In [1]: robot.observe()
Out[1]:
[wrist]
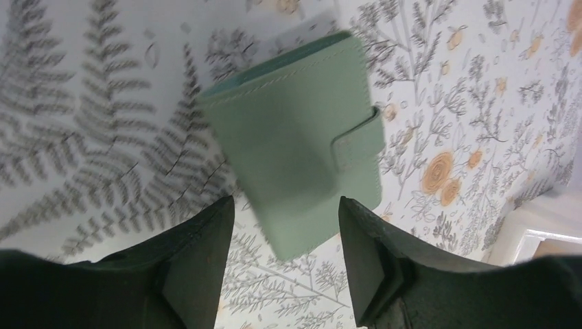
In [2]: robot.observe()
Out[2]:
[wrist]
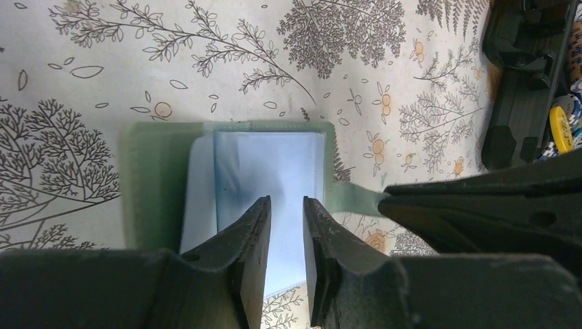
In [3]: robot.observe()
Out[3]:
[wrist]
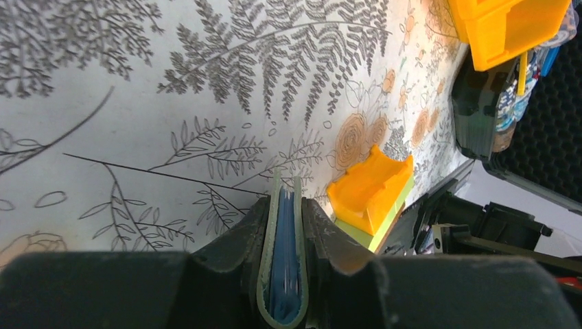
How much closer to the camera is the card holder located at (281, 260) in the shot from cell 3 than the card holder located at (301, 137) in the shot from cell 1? 1.6 in
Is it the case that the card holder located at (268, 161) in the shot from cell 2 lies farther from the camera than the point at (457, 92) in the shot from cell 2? no
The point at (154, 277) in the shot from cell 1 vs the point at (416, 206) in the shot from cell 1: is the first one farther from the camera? no
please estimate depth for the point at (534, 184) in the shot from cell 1 15.4 in
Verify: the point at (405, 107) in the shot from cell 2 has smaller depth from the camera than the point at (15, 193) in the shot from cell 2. no
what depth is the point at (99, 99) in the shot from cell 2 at 4.8 in
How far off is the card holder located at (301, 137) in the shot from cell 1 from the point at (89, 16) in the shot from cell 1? 3.5 in
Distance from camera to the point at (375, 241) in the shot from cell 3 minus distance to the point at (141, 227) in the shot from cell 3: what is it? 4.3 in
